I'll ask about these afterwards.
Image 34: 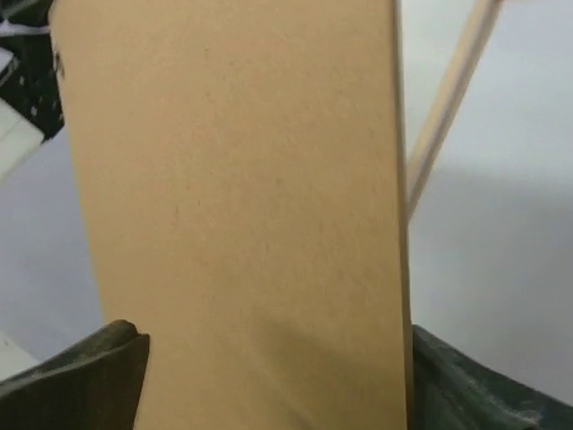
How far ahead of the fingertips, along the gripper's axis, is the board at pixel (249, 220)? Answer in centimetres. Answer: Approx. 2.8 centimeters
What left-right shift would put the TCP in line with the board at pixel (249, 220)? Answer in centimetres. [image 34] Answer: 0.4 centimeters to the left
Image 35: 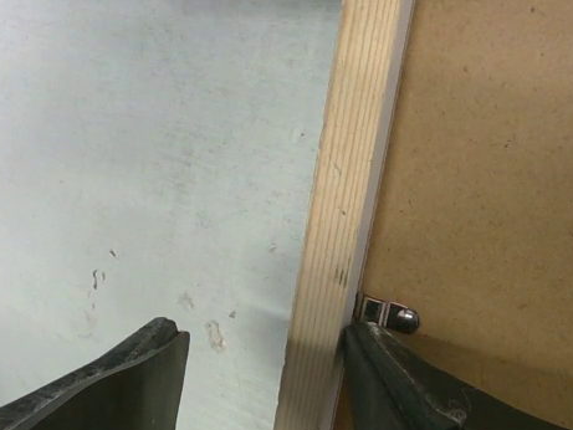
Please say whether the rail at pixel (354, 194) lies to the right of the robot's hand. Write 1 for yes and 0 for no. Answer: 1
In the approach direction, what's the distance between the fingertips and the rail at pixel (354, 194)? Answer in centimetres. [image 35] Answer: Approx. 1.9 centimeters
